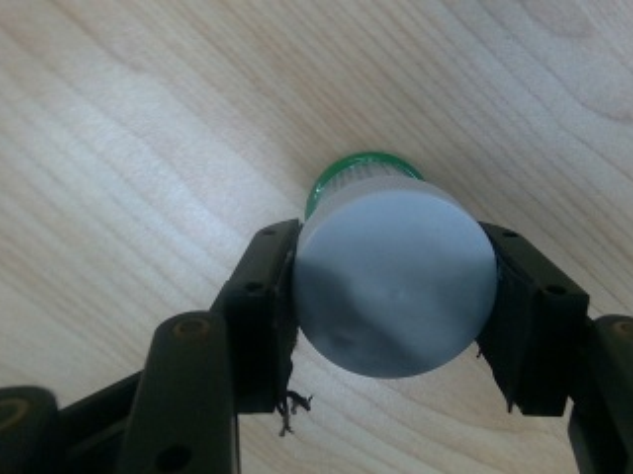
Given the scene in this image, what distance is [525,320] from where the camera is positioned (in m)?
0.071

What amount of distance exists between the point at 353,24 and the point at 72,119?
86 mm

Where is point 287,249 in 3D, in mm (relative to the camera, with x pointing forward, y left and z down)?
(90, 6, 3)

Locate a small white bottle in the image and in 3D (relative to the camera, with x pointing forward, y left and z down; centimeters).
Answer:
(392, 287), at (7.9, -1.4, 0.9)

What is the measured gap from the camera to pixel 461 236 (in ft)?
0.254

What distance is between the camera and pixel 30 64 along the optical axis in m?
0.125

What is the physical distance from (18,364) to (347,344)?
13.5 cm

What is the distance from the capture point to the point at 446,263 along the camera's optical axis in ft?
0.256

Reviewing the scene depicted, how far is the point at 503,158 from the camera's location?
13.0cm

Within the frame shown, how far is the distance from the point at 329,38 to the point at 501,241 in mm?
75

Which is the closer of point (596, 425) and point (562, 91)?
point (596, 425)

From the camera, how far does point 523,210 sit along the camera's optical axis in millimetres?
135

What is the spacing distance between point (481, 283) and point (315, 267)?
31mm

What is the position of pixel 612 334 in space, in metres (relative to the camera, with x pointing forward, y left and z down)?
(0.064, -0.046, 0.015)

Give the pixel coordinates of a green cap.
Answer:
(359, 162)

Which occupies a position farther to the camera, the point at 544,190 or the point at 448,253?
the point at 544,190

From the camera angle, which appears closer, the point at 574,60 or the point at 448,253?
the point at 448,253

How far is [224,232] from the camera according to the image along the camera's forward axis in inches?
5.49

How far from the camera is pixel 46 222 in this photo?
0.459ft
